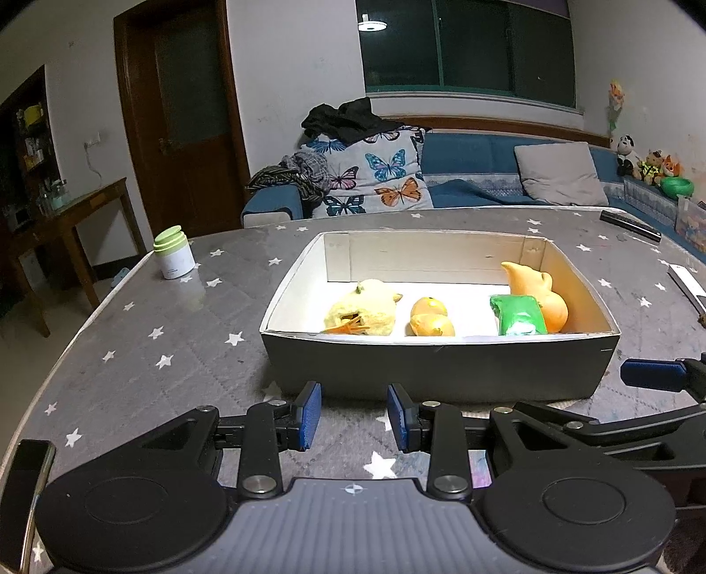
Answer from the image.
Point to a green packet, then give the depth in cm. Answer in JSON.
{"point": [519, 314], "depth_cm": 25.0}
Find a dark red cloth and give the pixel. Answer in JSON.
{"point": null}
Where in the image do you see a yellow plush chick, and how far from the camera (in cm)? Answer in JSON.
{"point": [364, 309], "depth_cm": 28.1}
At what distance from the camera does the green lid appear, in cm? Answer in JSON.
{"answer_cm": 46.6}
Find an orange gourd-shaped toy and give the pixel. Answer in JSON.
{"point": [541, 289]}
